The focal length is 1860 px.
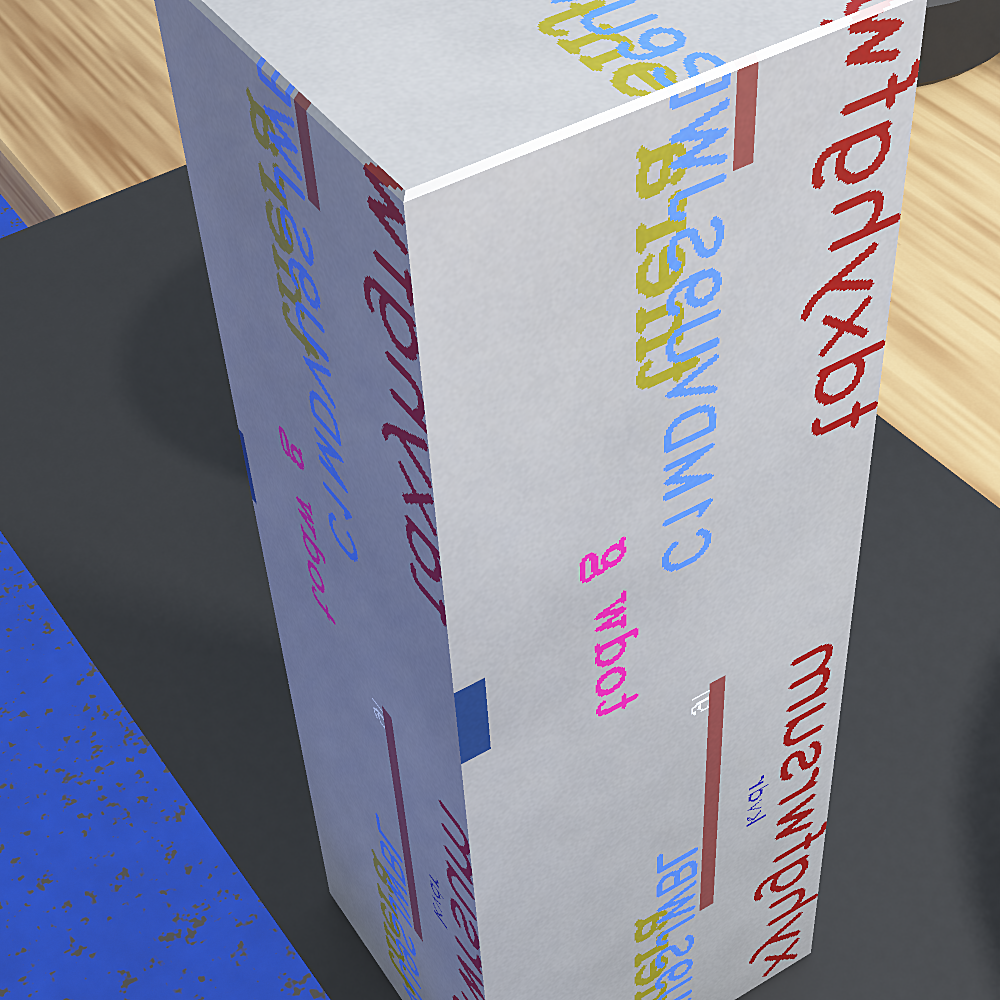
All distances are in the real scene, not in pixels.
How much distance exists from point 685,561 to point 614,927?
8.4 centimetres

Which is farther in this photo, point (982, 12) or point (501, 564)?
point (982, 12)

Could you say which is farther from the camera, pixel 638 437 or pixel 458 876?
pixel 458 876

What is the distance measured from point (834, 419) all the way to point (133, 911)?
51.69 inches

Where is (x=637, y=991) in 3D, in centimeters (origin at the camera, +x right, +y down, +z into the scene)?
(2.5, 9.0, 34.2)

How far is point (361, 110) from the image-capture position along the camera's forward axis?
212 mm

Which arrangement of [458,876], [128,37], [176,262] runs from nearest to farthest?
[458,876]
[176,262]
[128,37]

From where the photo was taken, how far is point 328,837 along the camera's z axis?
1.208 ft

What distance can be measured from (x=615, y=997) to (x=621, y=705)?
82 millimetres

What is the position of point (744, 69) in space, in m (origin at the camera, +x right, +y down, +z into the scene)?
(0.028, -0.050, 0.217)

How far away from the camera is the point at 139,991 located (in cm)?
143.7

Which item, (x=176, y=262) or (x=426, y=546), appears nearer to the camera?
(x=426, y=546)

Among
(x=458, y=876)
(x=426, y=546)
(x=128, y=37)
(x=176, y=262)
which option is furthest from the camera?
(x=128, y=37)

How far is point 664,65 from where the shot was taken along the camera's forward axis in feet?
0.709

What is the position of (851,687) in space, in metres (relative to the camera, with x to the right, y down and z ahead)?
(0.080, 0.043, 0.424)

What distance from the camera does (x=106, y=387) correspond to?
1.683ft

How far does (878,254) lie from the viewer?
25.1cm

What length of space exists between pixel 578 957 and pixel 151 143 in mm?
362

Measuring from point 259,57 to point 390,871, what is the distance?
164 mm

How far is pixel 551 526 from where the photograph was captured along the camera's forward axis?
0.811 ft

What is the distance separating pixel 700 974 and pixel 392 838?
7.1cm

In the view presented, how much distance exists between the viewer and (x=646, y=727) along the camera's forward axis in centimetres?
29.0

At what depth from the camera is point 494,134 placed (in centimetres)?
20.7
